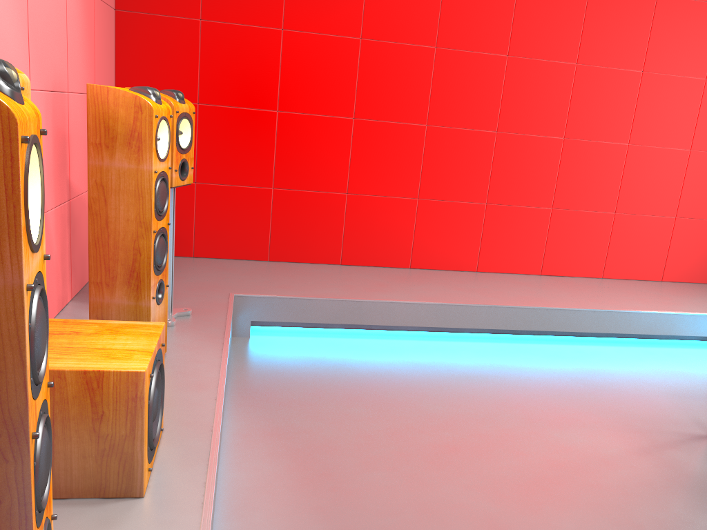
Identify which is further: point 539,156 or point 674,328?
point 539,156

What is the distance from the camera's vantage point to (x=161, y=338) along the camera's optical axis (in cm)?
178

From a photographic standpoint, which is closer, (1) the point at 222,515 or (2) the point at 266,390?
(1) the point at 222,515

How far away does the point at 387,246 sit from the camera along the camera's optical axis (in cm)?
429

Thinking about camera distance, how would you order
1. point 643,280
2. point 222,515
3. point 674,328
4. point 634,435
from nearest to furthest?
point 222,515, point 634,435, point 674,328, point 643,280

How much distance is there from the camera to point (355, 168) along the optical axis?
13.5 feet

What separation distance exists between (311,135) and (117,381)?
2.77 metres

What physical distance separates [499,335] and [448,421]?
52.5 inches

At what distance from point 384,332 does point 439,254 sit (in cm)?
90

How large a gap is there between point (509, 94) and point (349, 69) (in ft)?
3.64

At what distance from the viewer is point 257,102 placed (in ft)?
12.8

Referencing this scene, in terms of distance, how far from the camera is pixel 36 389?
0.88m

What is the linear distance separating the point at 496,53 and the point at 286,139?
1506 millimetres

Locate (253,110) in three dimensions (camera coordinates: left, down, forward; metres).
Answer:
(0.64, -0.99, 3.92)

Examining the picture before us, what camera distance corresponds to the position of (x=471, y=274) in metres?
4.37

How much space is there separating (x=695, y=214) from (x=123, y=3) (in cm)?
423

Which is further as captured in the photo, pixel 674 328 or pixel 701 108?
pixel 701 108

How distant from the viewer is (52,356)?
1.55 m

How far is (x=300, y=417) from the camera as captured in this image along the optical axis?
261cm

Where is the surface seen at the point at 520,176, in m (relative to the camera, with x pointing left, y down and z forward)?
(-1.18, -0.63, 4.32)

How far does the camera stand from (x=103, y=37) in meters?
3.43

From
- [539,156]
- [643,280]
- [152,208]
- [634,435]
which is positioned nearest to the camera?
[152,208]

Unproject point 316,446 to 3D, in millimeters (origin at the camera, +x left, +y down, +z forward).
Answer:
(145, 712, 2405)
